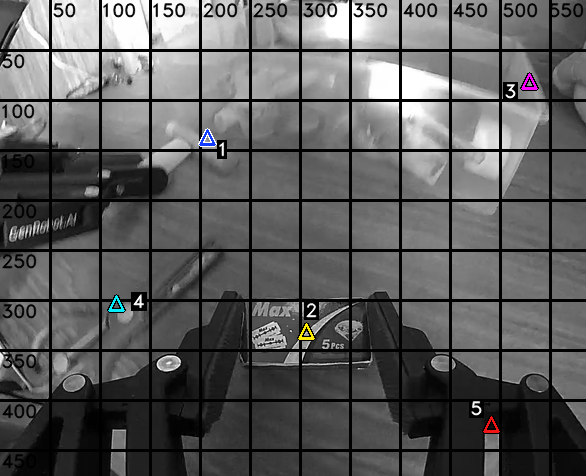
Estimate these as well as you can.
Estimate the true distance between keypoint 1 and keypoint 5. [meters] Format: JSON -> {"answer_m": 0.249}
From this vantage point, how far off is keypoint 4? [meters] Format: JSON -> {"answer_m": 0.143}
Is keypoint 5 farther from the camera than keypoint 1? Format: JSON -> {"answer": false}
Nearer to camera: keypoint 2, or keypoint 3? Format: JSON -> {"answer": "keypoint 2"}
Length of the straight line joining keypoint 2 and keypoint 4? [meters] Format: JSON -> {"answer_m": 0.096}
